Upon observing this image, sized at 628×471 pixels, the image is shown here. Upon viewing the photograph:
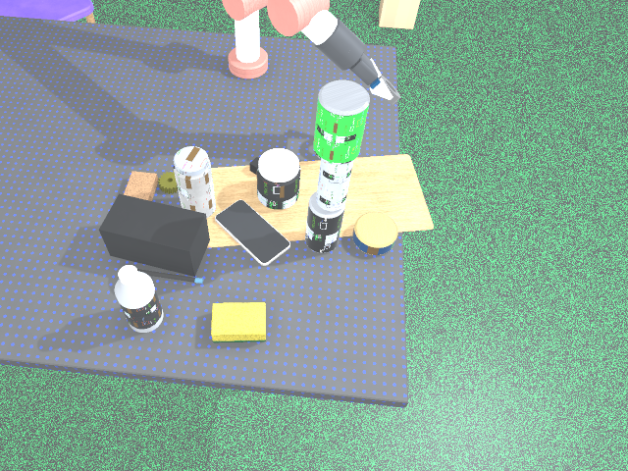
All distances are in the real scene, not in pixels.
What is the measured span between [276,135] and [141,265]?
1.421ft

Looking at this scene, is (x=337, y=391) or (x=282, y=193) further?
(x=282, y=193)

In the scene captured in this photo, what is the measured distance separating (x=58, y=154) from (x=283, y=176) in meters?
0.522

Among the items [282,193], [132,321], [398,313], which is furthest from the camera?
[282,193]

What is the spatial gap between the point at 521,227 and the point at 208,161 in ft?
4.508

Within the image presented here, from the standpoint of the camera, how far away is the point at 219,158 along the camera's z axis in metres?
1.181

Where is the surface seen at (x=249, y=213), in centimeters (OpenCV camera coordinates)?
(-13.1, -4.5, 109.0)

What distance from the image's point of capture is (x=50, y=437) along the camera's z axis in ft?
4.752

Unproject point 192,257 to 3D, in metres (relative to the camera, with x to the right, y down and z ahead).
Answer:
(-0.219, 0.040, 0.963)

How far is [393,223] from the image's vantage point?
1068mm

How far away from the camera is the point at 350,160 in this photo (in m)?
0.844

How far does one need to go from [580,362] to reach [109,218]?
4.772 feet

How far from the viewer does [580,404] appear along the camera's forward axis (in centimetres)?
162.5

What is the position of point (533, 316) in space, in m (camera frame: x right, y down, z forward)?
(0.700, 0.259, 1.781)

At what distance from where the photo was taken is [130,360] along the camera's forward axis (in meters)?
0.905

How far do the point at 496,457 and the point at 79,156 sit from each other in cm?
132.9

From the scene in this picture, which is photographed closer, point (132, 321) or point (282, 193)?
point (132, 321)

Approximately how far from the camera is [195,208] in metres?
1.043

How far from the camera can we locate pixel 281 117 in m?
1.268

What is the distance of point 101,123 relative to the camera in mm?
1219

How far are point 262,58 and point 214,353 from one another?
763mm

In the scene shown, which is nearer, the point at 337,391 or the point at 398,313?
the point at 337,391

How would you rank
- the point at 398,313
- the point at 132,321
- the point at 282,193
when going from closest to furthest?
the point at 132,321
the point at 398,313
the point at 282,193
